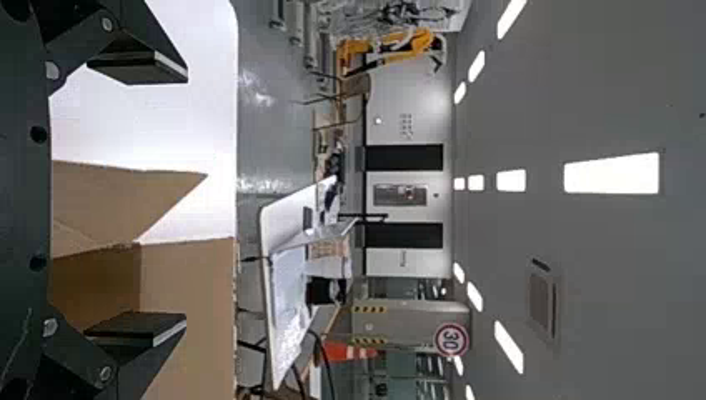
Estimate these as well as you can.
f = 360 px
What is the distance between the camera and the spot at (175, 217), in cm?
47.5cm
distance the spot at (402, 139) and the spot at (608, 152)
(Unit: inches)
318.0in
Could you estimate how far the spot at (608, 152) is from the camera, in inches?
110.9in
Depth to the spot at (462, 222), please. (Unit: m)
9.412m
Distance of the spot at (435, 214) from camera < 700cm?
no
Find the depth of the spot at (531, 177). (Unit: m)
4.466m
